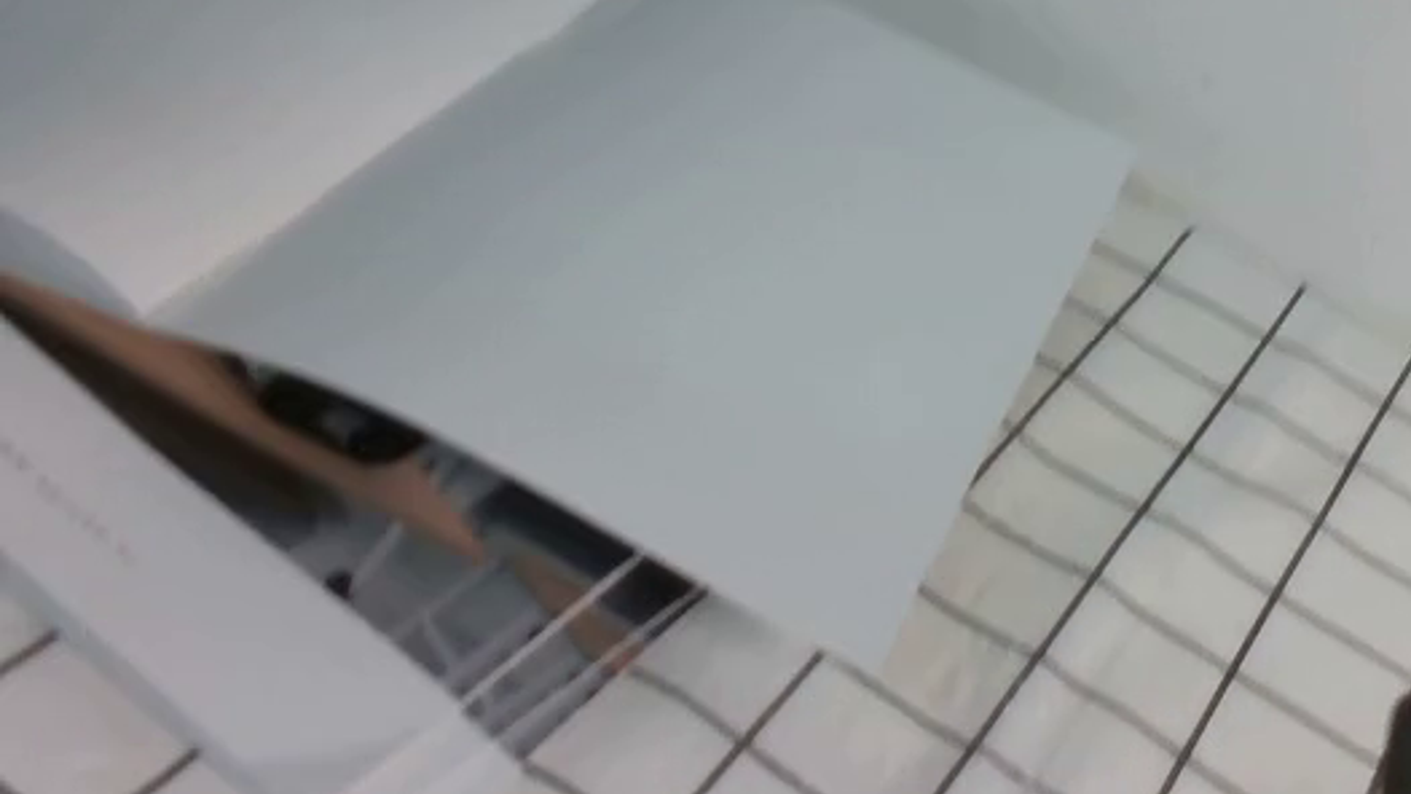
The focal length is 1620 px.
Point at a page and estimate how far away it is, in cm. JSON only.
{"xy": [725, 272], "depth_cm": 50.3}
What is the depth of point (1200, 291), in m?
0.625
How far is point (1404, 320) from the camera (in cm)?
63.4
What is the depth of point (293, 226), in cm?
46.9
